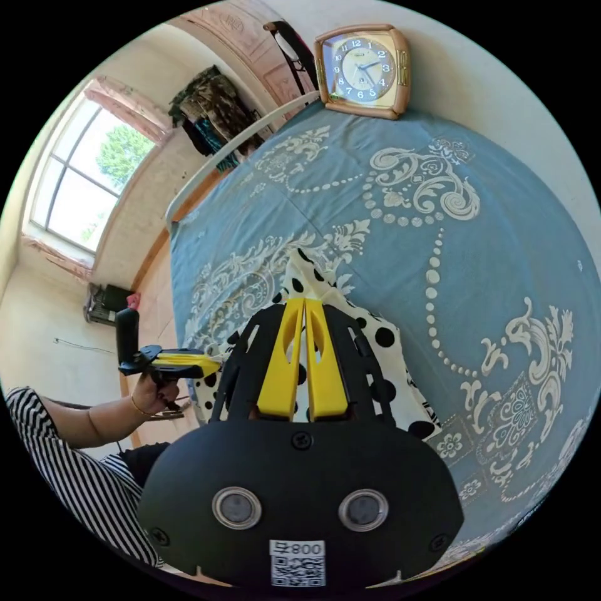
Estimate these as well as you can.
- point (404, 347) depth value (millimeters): 190
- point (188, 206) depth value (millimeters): 2125
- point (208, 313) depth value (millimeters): 355
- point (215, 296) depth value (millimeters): 362
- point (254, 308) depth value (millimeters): 304
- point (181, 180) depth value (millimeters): 1800
